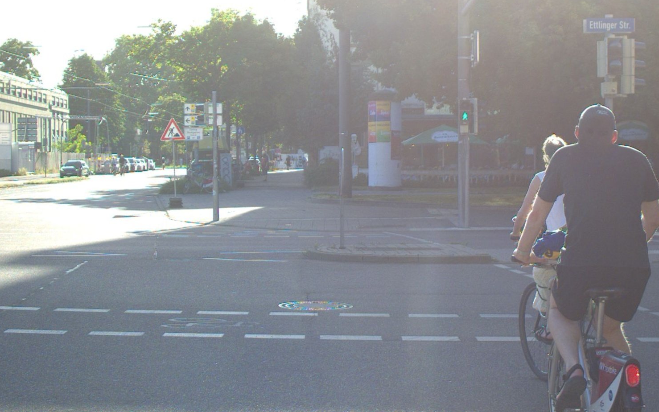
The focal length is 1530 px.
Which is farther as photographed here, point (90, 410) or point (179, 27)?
point (179, 27)

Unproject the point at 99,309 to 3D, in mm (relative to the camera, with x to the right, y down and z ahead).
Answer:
(-2274, 1021, 15124)

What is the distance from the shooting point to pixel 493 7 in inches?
1632

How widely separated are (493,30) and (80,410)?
28.8 m

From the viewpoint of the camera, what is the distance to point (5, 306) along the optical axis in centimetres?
1520

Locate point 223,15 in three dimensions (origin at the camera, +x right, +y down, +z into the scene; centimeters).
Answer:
(-505, -903, 7280)

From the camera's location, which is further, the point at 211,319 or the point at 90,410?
the point at 211,319

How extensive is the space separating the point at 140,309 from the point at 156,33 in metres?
61.2

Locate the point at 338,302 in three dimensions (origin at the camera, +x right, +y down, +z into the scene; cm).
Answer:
(9, 102, 1640)

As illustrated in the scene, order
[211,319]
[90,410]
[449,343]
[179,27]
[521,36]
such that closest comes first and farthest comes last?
[90,410] → [449,343] → [211,319] → [521,36] → [179,27]

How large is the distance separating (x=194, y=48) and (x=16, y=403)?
6413 cm

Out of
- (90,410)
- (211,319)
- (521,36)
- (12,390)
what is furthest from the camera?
(521,36)

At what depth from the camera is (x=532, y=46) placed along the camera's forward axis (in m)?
40.8

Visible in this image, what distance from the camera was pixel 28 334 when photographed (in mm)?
13150

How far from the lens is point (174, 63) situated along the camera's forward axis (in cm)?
7596

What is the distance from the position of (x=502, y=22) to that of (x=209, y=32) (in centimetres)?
3315

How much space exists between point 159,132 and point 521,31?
1447cm

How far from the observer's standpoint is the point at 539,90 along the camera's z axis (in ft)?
144

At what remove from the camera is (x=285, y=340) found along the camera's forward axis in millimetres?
13071

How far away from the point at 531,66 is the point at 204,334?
29373mm

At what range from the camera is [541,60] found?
41.7m

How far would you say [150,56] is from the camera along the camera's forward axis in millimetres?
75654

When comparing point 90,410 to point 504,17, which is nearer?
point 90,410
